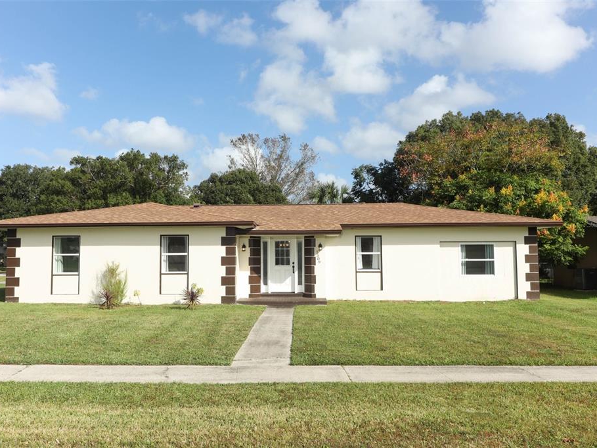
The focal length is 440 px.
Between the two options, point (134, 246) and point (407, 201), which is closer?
point (134, 246)

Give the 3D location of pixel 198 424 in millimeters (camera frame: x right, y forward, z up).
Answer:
(-1063, 4686, -2135)

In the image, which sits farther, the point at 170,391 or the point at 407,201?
the point at 407,201

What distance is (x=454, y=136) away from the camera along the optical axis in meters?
28.4

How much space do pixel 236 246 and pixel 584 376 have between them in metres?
10.5

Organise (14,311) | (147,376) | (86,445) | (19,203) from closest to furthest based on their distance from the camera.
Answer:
(86,445) < (147,376) < (14,311) < (19,203)

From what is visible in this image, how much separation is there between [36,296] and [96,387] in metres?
10.8

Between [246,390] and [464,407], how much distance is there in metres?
2.76

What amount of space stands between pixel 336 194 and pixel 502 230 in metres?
18.8

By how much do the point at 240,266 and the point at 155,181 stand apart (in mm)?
23154

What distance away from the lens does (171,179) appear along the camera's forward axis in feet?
121

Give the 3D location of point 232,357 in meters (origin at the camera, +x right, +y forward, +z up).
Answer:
(-1.18, 7.90, -2.38)

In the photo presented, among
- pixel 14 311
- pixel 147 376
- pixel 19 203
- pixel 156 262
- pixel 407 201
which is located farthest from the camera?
pixel 19 203

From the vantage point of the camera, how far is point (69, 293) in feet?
48.7

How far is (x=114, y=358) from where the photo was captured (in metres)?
7.58

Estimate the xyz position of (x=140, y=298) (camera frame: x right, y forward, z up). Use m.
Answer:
(-5.30, 14.69, -2.50)

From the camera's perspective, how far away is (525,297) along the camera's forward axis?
15.9m

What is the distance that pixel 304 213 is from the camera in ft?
60.9

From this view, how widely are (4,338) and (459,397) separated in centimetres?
874

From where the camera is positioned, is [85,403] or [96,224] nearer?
[85,403]

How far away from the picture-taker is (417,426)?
4681 mm

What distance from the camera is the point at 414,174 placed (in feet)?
101

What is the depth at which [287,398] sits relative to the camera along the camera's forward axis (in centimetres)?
564
